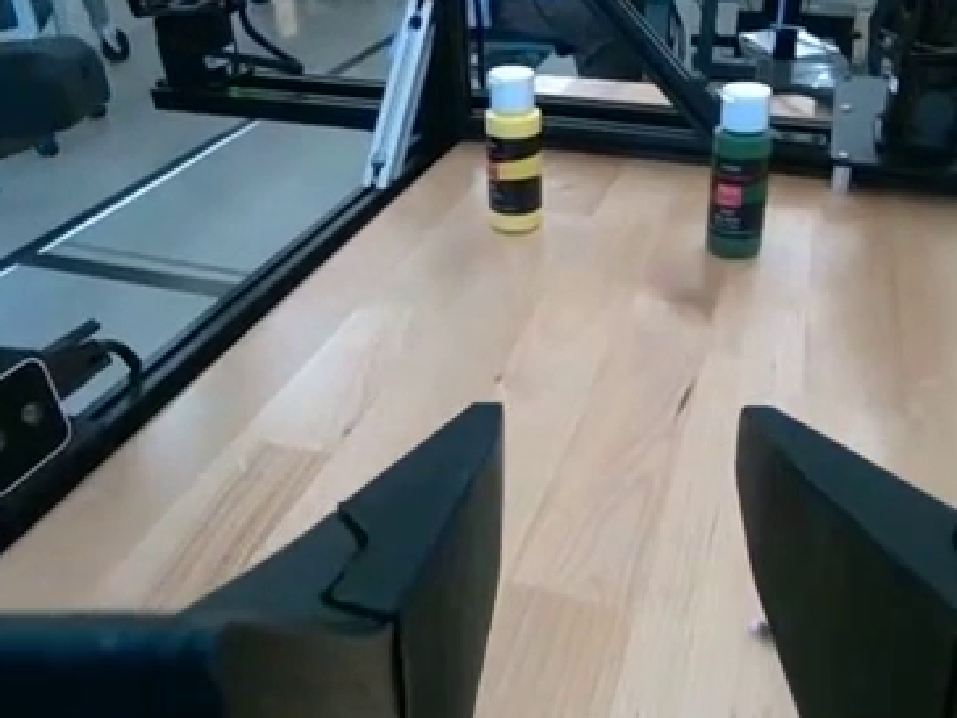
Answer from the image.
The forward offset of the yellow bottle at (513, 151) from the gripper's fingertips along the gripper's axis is 41.9 cm.
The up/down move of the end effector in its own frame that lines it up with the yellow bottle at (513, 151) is 4.4 cm down.
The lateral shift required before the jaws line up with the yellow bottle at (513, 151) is 3.4 cm left.
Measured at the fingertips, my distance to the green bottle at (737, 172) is 40.0 cm.
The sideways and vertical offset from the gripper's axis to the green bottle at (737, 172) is 9.5 cm right and 4.9 cm down.
